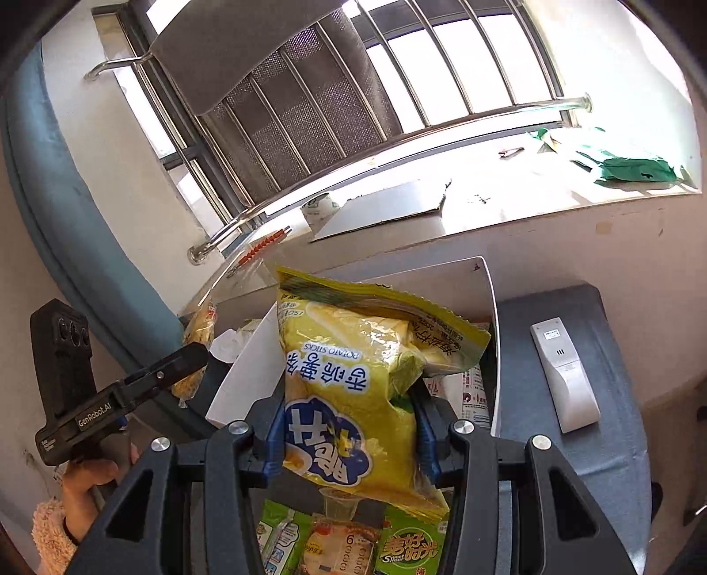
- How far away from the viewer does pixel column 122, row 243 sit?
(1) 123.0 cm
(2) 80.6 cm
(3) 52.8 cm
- (3)
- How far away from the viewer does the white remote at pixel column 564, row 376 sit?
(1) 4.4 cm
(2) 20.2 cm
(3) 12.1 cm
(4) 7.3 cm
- (2)
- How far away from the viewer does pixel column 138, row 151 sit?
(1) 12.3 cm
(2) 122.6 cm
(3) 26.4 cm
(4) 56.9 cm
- (4)
